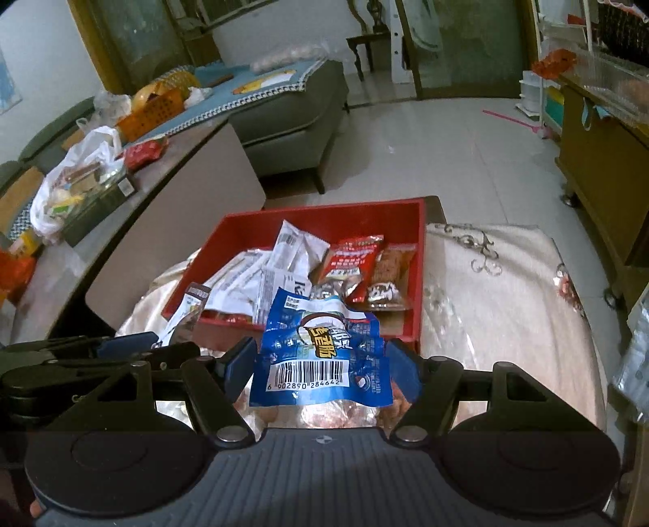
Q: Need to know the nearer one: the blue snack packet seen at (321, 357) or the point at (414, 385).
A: The point at (414, 385) is nearer.
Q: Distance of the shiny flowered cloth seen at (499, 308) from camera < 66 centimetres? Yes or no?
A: Yes
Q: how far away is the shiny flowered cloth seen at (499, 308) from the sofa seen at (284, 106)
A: I get 76.3 centimetres.
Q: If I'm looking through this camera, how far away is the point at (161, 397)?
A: About 8.0 centimetres from the camera.
